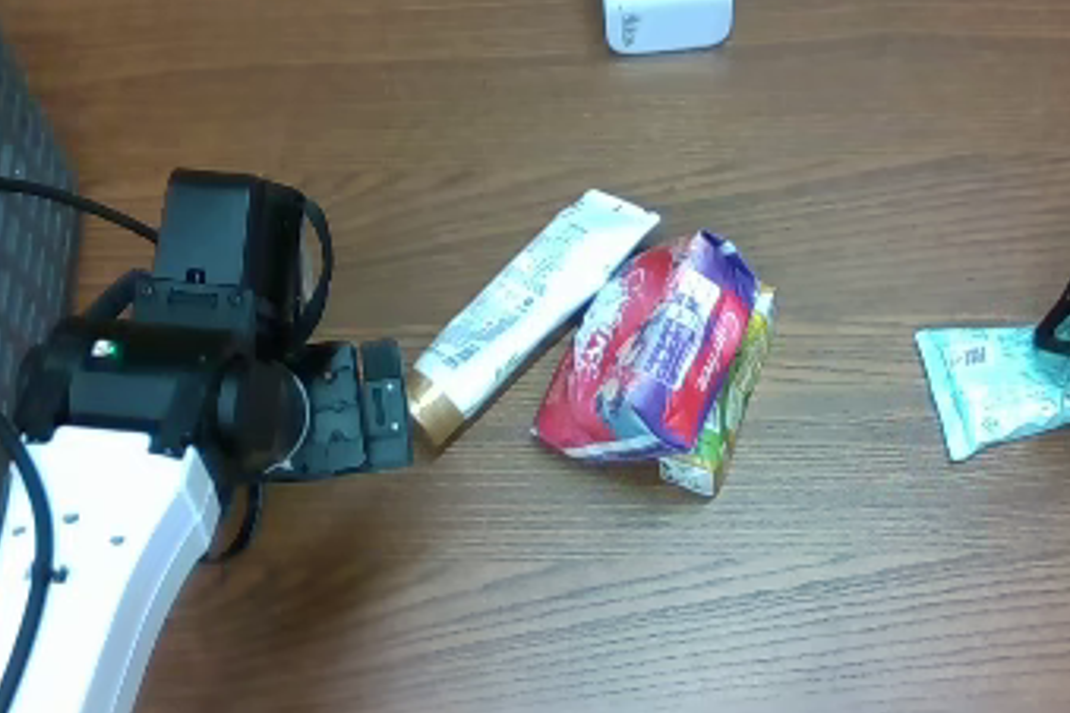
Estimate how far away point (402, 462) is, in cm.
72.9
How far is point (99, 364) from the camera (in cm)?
53.1
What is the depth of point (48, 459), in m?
0.51
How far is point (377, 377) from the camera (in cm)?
74.0
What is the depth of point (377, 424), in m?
0.73
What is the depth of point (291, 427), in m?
0.66
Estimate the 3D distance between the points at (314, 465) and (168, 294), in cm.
14.5
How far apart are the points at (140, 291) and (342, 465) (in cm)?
15.4
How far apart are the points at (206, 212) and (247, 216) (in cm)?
1.7
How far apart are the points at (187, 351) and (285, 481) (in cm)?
19.2
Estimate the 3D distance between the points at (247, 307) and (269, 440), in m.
0.06
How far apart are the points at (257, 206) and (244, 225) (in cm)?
1.8
